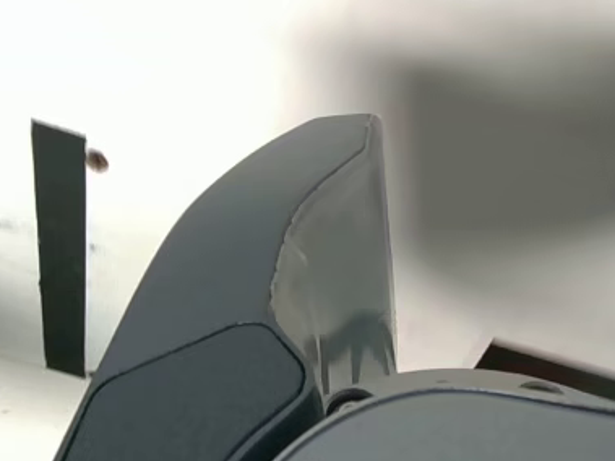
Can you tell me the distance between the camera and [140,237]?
0.260m

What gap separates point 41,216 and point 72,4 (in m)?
0.096

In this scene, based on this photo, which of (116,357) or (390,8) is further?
(390,8)

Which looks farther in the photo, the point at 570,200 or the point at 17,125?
the point at 17,125

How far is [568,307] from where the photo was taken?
24.1cm

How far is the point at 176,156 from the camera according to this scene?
230 mm

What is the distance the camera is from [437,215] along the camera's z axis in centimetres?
22.4

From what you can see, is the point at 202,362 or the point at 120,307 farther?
the point at 120,307

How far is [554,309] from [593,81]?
99 mm

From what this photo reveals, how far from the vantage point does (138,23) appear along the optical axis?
0.650 ft

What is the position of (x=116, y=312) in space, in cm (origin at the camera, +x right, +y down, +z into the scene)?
(-8.4, 3.6, 29.3)

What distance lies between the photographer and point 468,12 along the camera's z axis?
17.5 centimetres

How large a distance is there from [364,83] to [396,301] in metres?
0.097

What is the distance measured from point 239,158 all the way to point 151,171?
35 millimetres

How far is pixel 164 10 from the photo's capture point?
0.194m

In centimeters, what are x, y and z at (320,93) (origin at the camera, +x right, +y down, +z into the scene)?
(0.4, -4.4, 20.2)

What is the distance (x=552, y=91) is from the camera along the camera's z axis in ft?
0.606
